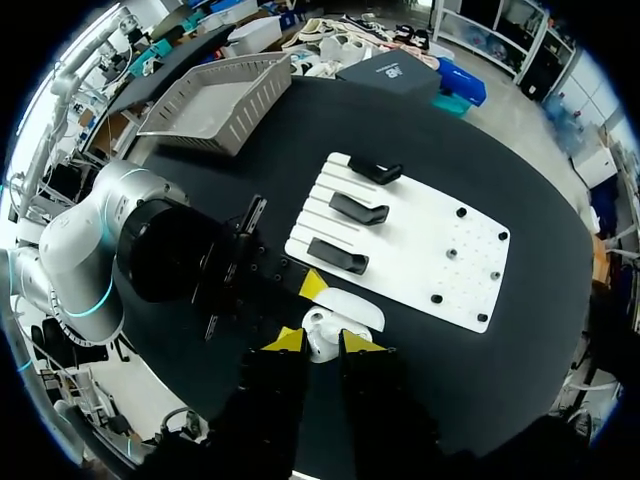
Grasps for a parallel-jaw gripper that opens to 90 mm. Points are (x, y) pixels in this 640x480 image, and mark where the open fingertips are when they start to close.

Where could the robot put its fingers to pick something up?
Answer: [[351, 229], [363, 199]]

